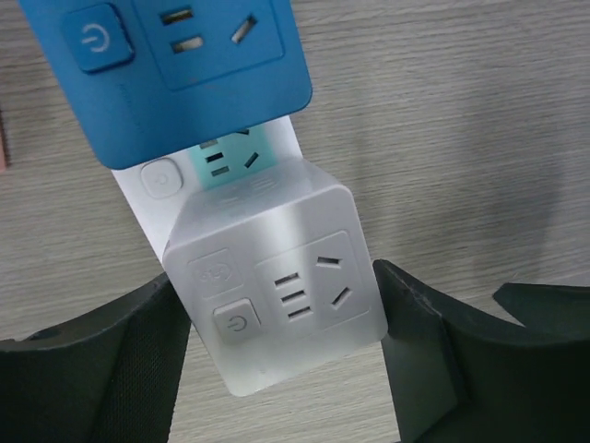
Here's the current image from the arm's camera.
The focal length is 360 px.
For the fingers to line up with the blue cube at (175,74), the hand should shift 26 mm to the left.
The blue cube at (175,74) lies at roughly 88 mm from the camera.
